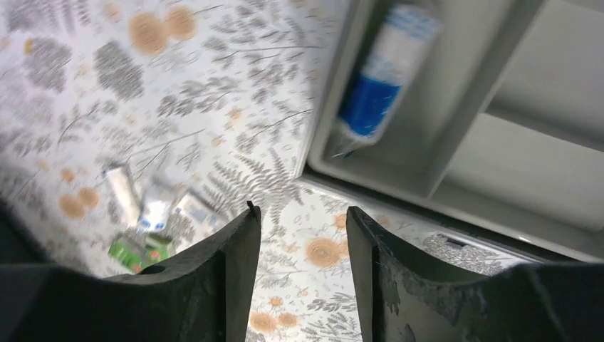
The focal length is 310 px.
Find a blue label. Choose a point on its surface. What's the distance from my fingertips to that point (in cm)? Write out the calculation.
Where the fingertips would meet: at (303, 212), depth ≈ 14.9 cm
Blue label: at (374, 92), depth ≈ 18.5 cm
Forward = object depth - fingertip depth = 18.5 - 14.9 = 3.6 cm
Right of the fingertips ≈ 4.2 cm
Down from the fingertips ≈ -6.7 cm
Total distance = √(forward² + right² + down²) = √(3.6² + 4.2² + (-6.7)²) = 8.7 cm
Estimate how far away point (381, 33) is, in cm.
17.5
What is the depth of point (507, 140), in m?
0.21
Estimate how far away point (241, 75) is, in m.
0.31
